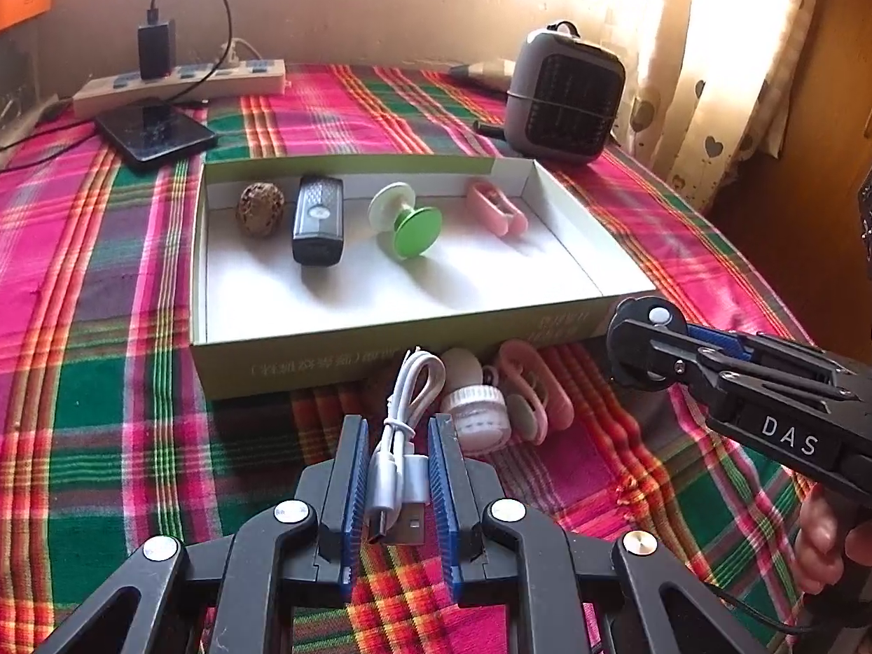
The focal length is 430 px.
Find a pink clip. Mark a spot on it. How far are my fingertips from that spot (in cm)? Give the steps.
Where the fingertips would meet: at (395, 430), depth ≈ 13.1 cm
Pink clip: at (492, 206), depth ≈ 27.8 cm
Ahead = object depth - fingertip depth = 27.8 - 13.1 = 14.7 cm
Right of the fingertips ≈ 6.5 cm
Down from the fingertips ≈ -10.9 cm
Straight-line distance = √(ahead² + right² + down²) = √(14.7² + 6.5² + (-10.9)²) = 19.4 cm
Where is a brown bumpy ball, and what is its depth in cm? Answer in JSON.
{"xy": [262, 200], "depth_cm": 22.7}
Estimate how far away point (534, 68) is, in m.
0.337
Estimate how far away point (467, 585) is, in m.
0.065
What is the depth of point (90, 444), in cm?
14.2
